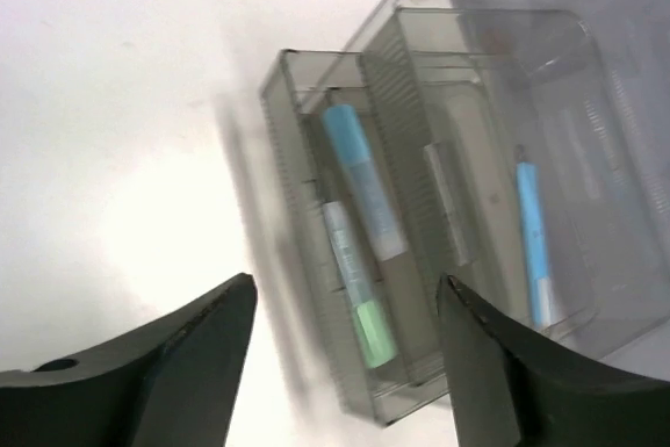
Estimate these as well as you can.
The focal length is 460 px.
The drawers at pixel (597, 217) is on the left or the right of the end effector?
right
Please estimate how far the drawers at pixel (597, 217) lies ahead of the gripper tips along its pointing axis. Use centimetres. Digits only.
15.1
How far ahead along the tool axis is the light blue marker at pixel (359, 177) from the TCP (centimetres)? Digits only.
16.2
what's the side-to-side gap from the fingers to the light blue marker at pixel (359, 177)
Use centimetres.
right by 0.1
